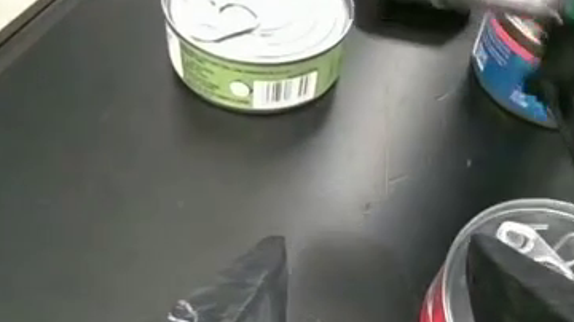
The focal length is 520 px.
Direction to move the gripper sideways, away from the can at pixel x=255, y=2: right.
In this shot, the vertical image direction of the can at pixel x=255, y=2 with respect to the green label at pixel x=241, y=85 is up.
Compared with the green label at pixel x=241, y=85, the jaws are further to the right in the image.
